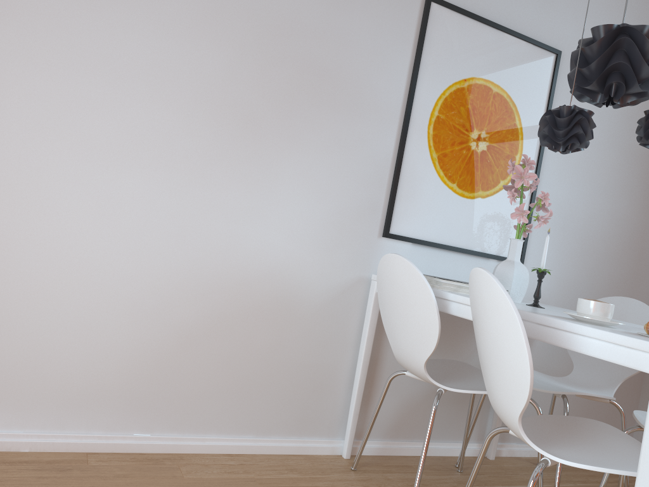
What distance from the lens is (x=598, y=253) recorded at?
294cm

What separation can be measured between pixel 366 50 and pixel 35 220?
1413 mm

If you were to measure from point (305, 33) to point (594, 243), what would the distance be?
1.86 metres

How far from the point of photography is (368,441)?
242 cm

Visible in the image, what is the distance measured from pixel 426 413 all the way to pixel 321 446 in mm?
541

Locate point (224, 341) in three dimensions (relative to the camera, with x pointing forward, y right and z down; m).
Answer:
(2.14, -0.32, 0.40)

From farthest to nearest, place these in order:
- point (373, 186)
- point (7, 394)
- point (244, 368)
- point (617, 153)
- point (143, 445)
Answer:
1. point (617, 153)
2. point (373, 186)
3. point (244, 368)
4. point (143, 445)
5. point (7, 394)

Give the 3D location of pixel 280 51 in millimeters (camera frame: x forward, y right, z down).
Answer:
(2154, -105, -711)

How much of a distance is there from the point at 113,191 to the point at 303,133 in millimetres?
756

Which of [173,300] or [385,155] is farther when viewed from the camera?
[385,155]

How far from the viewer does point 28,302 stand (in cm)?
186

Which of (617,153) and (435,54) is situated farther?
(617,153)

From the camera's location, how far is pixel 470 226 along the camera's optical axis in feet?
8.43

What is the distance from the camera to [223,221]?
2.11 metres

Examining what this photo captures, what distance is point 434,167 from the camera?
2466 mm

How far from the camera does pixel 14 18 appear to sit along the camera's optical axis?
179cm

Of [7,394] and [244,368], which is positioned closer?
[7,394]

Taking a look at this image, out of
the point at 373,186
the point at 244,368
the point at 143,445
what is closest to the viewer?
the point at 143,445

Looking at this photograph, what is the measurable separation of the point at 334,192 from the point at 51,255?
108 cm

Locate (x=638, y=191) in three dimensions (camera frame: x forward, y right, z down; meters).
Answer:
(3.03, 1.79, -0.25)

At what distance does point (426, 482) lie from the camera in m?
2.23

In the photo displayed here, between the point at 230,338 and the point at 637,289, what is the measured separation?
230 cm

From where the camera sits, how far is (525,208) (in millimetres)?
2699
